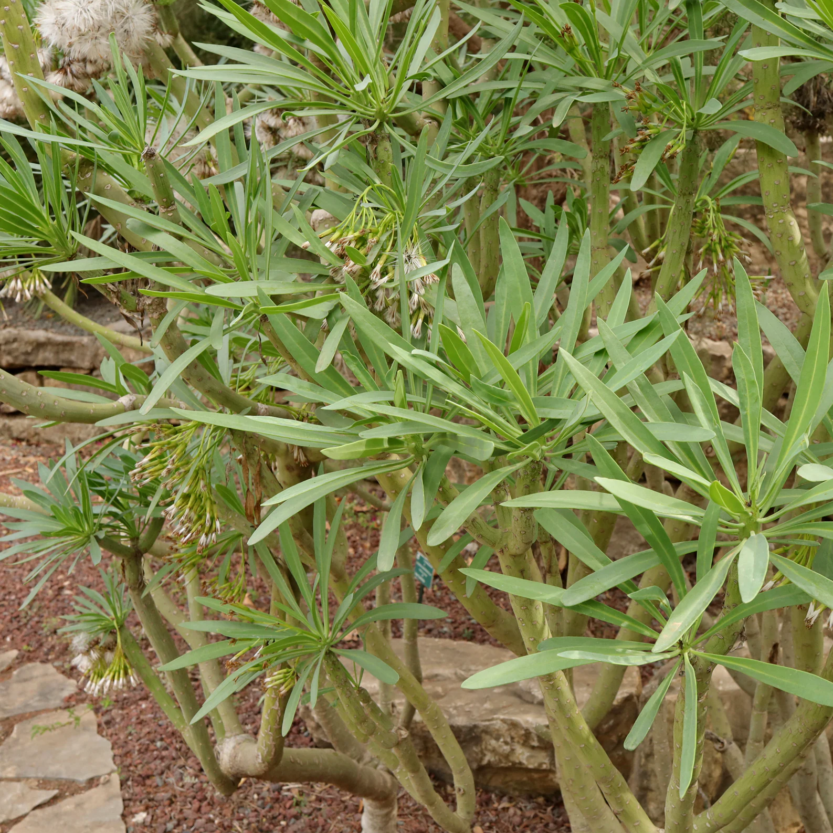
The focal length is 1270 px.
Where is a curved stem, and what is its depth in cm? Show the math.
Pixel: (679, 221)
Opposite edges: (664, 301), (694, 133)
Span in the image = √((694 - 664)² + (301 - 133)²) = 171 px
Real span ≈ 17.1 cm
Depth = focal length × real span / span in the image = 1270 × 17.1 / 171 = 127.0 cm
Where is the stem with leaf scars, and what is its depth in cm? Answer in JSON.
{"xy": [564, 696], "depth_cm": 109.2}
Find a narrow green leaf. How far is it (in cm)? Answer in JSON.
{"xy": [790, 681], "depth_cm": 84.9}
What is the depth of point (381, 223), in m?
1.00
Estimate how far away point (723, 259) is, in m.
1.36
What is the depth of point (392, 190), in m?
1.02
